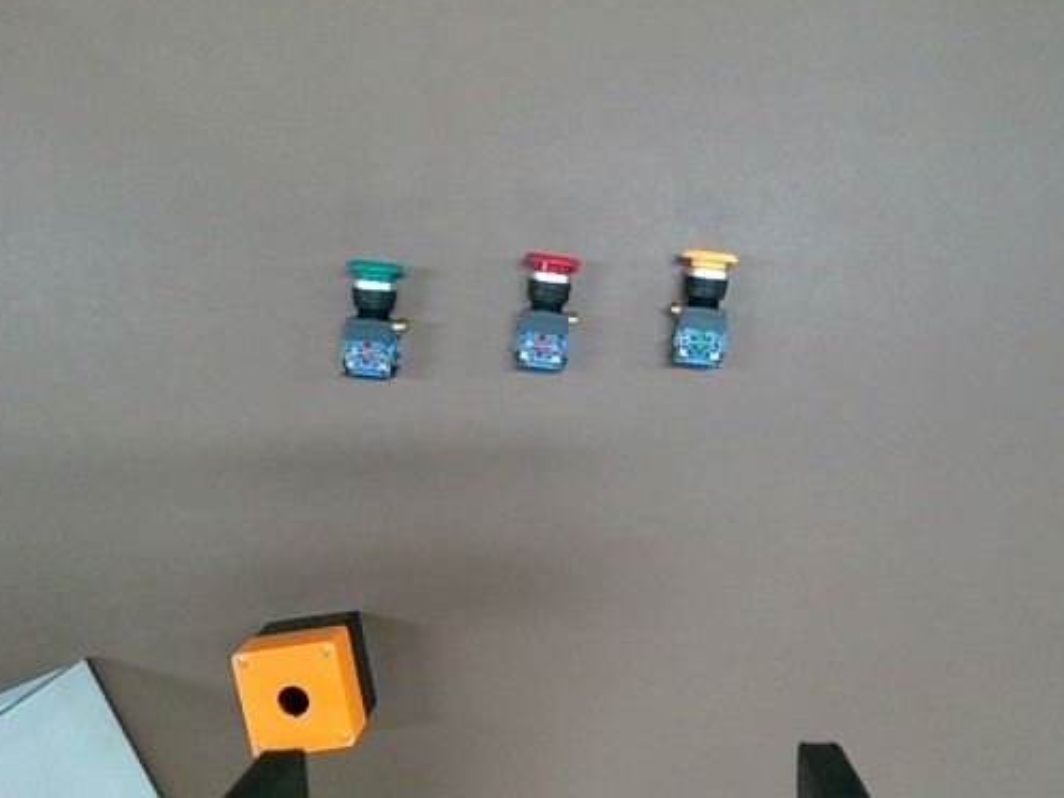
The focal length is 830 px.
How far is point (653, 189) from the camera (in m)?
0.575
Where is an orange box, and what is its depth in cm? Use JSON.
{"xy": [305, 678], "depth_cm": 56.2}
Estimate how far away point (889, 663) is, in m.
0.637
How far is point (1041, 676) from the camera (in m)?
0.642
